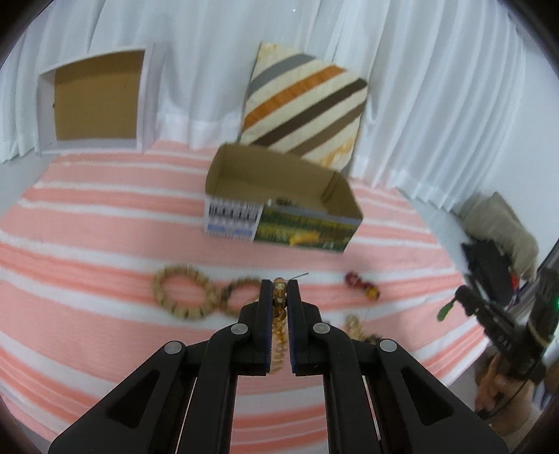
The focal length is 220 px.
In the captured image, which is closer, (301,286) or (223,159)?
(301,286)

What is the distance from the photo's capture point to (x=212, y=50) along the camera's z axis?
411mm

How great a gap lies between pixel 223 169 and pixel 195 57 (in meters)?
0.36

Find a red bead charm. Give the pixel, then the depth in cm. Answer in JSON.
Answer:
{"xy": [361, 283], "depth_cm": 36.8}

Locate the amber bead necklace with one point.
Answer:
(278, 325)

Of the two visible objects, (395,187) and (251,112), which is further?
(395,187)

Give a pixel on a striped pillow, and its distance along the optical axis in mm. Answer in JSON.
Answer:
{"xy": [303, 105], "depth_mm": 545}

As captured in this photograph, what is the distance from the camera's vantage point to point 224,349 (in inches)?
2.46

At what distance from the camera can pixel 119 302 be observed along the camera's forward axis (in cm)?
21.7

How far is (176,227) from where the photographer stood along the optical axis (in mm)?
348

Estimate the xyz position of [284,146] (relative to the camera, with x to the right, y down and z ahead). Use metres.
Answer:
(0.023, -0.250, 0.604)

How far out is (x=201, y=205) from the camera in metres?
0.41

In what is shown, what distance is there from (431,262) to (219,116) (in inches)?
29.75

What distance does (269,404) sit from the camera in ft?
0.61

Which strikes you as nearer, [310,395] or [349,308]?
[310,395]

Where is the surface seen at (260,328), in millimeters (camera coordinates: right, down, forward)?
(-6, 36, 75)

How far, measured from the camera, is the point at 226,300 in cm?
27.5

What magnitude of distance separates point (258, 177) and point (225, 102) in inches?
10.52

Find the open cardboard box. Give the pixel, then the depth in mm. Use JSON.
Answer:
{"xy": [280, 195], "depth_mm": 515}

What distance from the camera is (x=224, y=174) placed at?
1.602ft

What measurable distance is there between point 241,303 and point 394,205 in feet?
2.24
